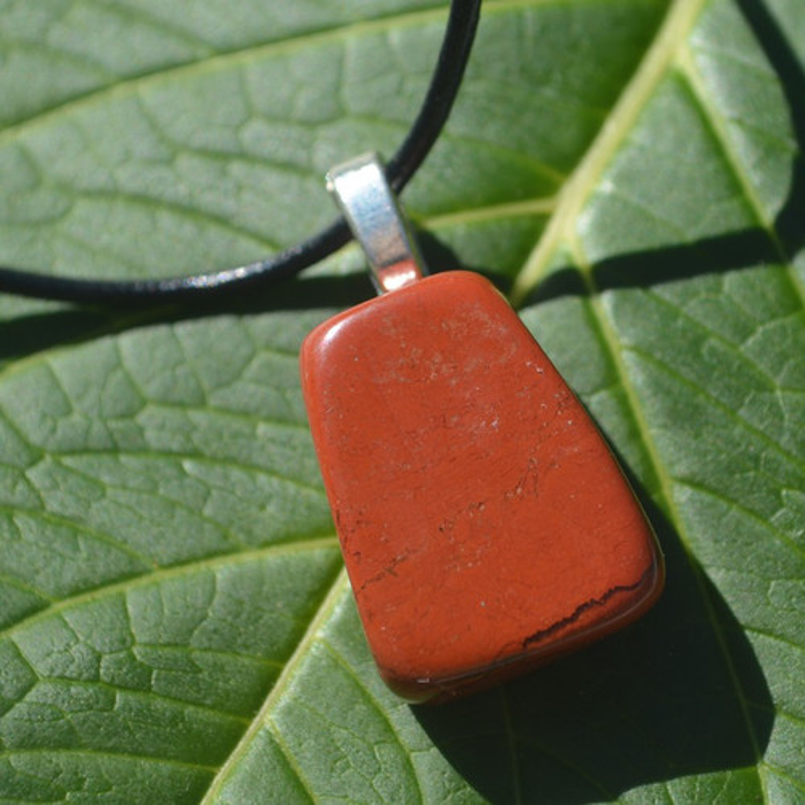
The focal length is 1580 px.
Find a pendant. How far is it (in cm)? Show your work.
Location: (461, 472)
Edge pixels: (340, 168), (538, 660)
Apparent span = √((538 − 340)² + (660 − 168)²) = 530 px
Real span ≈ 3.6 cm
Distance = focal length × real span / apparent span = 1580 × 3.6 / 530 = 10.7 cm
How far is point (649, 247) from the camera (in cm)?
12.6
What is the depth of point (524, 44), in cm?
13.2
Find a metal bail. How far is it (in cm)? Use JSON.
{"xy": [375, 221], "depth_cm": 11.5}
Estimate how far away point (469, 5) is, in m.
0.12
